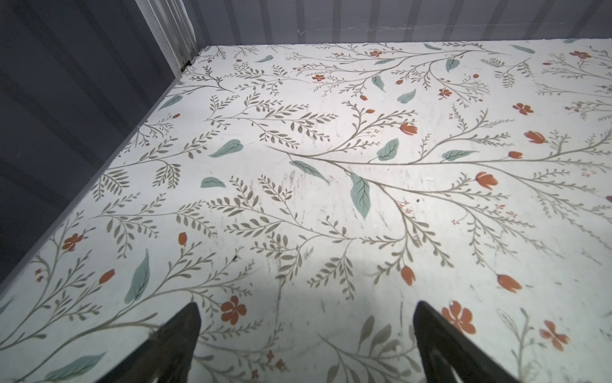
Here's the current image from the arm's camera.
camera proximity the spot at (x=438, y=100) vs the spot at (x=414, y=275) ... the spot at (x=414, y=275)
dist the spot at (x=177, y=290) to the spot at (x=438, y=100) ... 11.0 inches
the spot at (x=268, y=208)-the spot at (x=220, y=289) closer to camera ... the spot at (x=220, y=289)
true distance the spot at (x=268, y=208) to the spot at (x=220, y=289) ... 2.4 inches
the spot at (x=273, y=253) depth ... 5.8 inches
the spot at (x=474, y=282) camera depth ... 5.0 inches
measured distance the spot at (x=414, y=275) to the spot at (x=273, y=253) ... 3.6 inches
